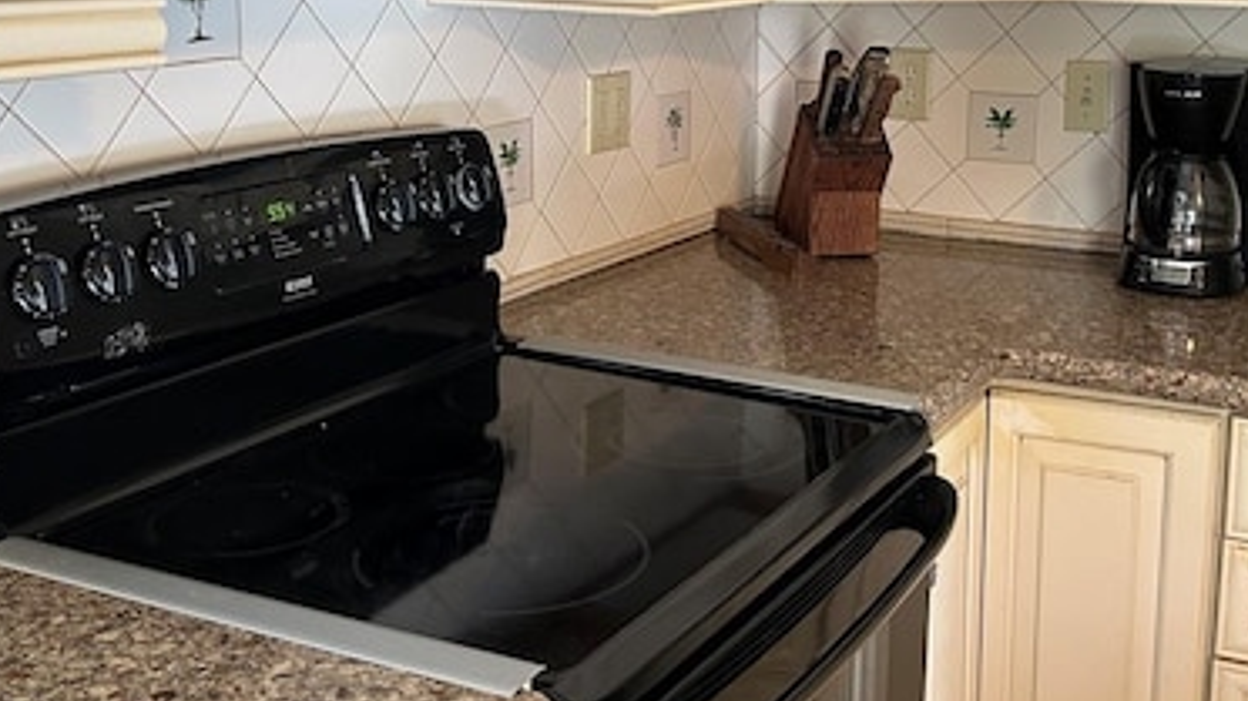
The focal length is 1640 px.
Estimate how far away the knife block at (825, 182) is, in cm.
233.0
